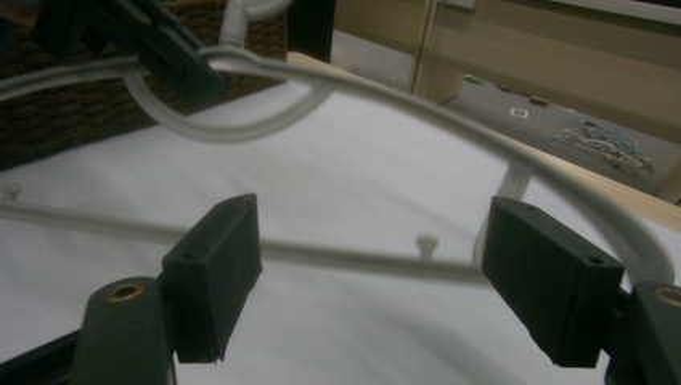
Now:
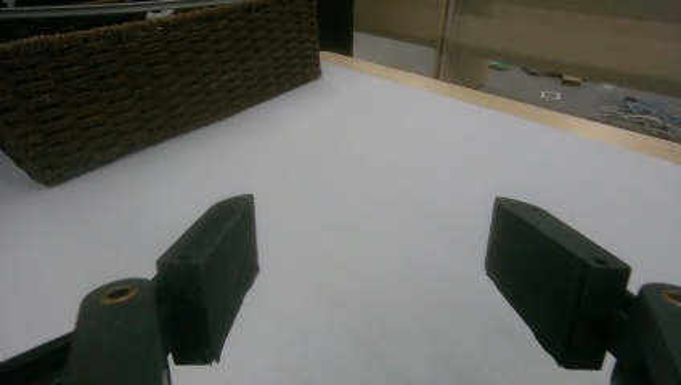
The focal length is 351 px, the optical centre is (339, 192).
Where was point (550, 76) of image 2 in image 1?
[520, 93]
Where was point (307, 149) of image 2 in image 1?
[261, 161]
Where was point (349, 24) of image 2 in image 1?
[329, 22]
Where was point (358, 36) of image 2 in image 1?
[339, 34]
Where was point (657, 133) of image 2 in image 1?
[611, 159]
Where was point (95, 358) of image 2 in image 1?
on the gripper
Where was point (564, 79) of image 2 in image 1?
[533, 98]
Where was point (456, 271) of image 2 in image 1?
[394, 309]
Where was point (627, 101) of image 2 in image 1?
[587, 126]
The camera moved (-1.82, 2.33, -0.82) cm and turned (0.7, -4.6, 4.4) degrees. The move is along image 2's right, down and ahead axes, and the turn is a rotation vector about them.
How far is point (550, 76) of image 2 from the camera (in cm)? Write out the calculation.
In image 1: (520, 93)
Lens distortion: small
With the camera's turn undone = (520, 93) rotated by (-0.7, 4.6, -4.4) degrees = (548, 78)
Shift in x = 548 - 550 = -2 px, too small to triangulate
Depth ~ 226.4 cm
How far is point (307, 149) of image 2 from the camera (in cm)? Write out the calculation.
In image 1: (261, 161)
Lens distortion: small
With the camera's turn undone = (261, 161) rotated by (-0.7, 4.6, -4.4) degrees = (288, 171)
Shift in y = 171 - 149 = 22 px
Pixels from centre = 171 - 192 = -21 px
Depth = (focal length * move down - pixels from centre * move ahead) / shift = (351 * 2.33 - (-21) * (-0.82)) / 22 = (817.83 - 17.22) / 22 = 800.61 / 22 = 36.4 cm
